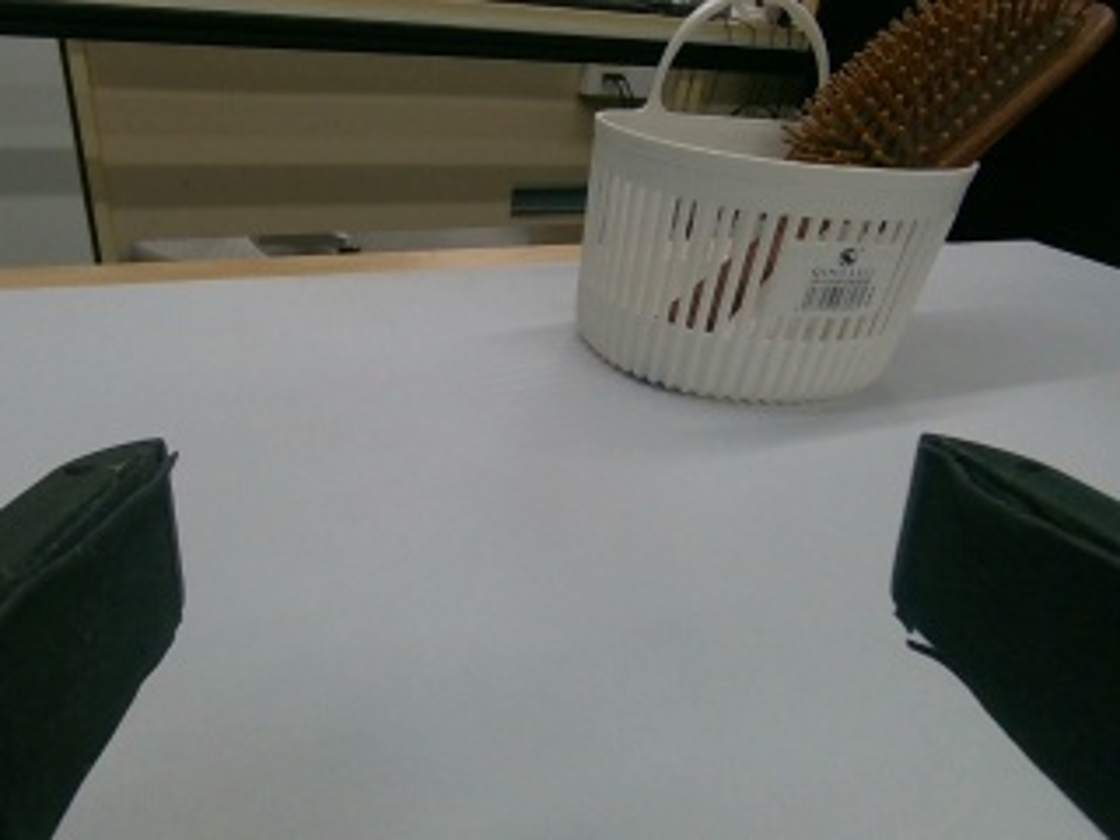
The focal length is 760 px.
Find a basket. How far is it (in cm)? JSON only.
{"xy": [757, 257], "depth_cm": 28.7}
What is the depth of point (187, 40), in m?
0.970
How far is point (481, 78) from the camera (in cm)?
143.3
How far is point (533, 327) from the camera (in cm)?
38.3
